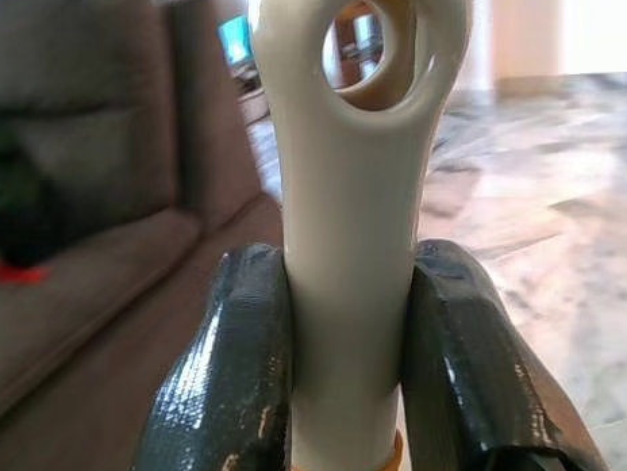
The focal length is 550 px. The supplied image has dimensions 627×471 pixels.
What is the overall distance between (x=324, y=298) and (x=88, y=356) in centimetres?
76.3

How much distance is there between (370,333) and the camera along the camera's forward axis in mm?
83

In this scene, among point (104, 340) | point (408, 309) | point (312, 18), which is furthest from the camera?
point (104, 340)

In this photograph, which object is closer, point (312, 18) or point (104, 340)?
point (312, 18)

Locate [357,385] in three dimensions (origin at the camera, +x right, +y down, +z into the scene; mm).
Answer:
(7, 24, 87)

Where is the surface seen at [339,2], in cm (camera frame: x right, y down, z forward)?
(0.3, -2.7, 6.3)

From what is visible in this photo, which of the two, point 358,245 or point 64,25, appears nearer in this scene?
point 358,245

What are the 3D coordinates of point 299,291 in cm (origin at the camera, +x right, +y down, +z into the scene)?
(-0.2, 0.8, 8.1)

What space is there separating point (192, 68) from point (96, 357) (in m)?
0.47

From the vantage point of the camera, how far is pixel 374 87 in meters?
0.07

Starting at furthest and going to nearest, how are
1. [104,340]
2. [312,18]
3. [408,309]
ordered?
[104,340] → [408,309] → [312,18]

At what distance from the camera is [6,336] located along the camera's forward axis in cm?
71.8

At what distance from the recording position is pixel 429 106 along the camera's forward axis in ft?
0.23

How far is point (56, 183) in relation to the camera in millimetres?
827

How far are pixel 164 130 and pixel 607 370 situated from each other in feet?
3.08

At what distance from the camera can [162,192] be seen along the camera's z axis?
34.28 inches

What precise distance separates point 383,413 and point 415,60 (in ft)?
0.19

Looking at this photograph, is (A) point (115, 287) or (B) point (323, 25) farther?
(A) point (115, 287)

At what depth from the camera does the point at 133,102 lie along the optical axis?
81.6cm

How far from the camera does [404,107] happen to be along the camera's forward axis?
0.225ft

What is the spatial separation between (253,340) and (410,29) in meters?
0.04

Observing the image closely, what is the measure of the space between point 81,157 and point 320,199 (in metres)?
0.83

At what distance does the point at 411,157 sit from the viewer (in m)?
0.07
